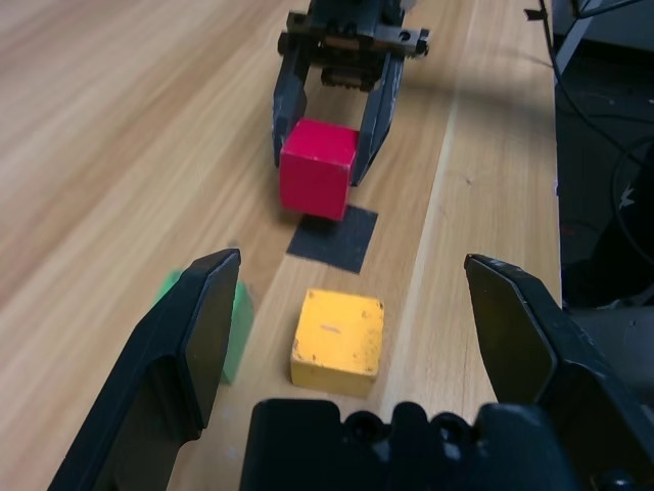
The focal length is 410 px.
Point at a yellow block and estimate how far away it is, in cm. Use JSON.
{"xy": [337, 343], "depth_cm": 18.4}
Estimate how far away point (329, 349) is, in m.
0.181
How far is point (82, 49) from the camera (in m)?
0.398
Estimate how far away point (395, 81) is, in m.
0.241
